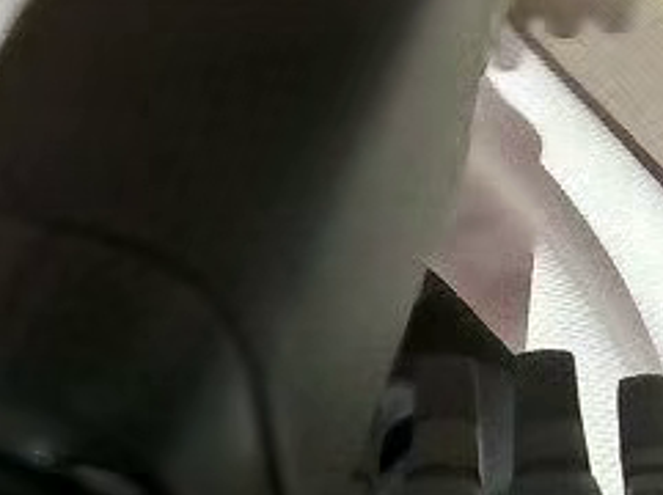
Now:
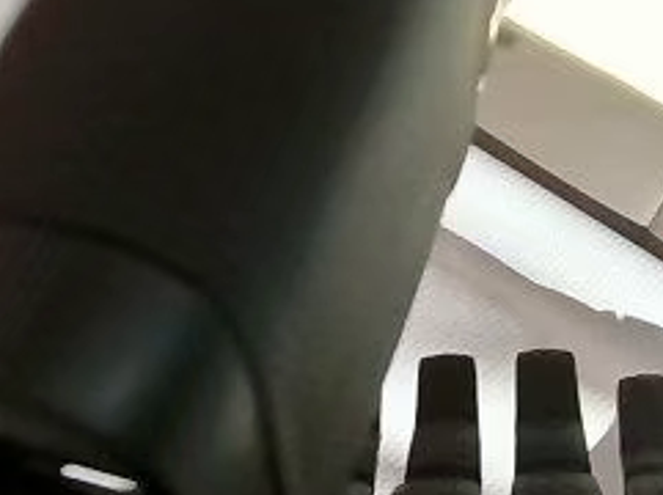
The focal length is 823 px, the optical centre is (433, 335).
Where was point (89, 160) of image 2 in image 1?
on the gripper
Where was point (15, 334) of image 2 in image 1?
on the gripper
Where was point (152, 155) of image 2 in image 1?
on the gripper
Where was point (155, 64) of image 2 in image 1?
on the gripper
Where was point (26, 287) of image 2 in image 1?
on the gripper
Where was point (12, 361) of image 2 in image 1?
on the gripper
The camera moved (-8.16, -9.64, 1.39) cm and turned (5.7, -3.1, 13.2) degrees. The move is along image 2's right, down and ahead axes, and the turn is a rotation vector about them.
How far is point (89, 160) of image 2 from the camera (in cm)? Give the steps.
In image 1: it moves with the camera, so can't triangulate
Depth ≈ 5.3 cm
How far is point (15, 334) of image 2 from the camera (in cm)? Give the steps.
In image 1: it moves with the camera, so can't triangulate
Depth ≈ 5.0 cm
